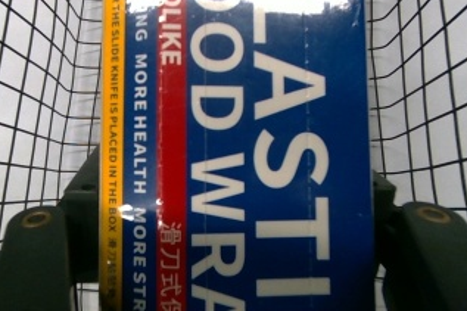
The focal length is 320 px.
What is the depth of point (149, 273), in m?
0.054
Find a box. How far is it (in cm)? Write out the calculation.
Position in the image: (237, 214)
Edge pixels: (102, 134), (367, 134)
Size in pixels = 367 - 102 = 265 px
Physical size ≈ 4.6 cm
Distance = focal length · physical size / size in pixels = 320 · 4.6 / 265 = 5.6 cm
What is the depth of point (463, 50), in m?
0.134
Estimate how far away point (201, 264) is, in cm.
5.4
